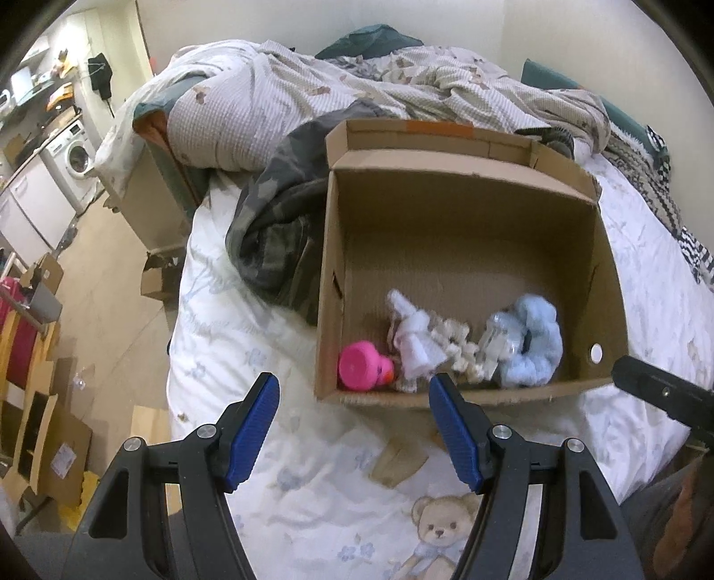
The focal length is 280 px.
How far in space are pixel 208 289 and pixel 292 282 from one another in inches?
5.12

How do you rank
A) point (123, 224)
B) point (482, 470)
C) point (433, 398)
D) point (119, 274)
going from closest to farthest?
1. point (482, 470)
2. point (433, 398)
3. point (119, 274)
4. point (123, 224)

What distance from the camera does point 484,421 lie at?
7.8cm

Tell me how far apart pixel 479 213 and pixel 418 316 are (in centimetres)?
12.8

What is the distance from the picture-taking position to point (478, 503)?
0.186 meters

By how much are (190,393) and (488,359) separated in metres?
0.308

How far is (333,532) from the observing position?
0.179 meters

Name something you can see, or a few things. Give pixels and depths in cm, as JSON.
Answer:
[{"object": "pale printed scrunchie", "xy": [464, 352], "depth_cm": 24.3}, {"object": "pink toy", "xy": [364, 365], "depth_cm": 22.9}, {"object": "bed", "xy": [250, 321], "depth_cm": 29.0}, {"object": "cardboard box", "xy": [464, 209], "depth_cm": 25.1}, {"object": "fluffy light-blue scrunchie", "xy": [535, 341], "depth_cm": 22.7}, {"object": "dark camouflage garment", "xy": [277, 232], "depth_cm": 29.6}]

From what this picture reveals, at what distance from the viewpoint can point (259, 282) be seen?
0.277 meters

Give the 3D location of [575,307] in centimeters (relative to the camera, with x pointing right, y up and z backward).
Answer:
(26.0, -0.4, -24.6)

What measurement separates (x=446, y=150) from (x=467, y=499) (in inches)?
16.97

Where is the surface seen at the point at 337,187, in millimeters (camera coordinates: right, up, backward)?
(-15, 101, -224)

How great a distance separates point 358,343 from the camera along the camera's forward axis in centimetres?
24.4

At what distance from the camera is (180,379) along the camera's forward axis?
26.0 centimetres

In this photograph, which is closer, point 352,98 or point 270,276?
point 270,276

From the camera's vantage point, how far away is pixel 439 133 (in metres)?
0.328

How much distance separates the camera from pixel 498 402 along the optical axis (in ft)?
0.526

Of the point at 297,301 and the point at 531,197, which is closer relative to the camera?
the point at 531,197
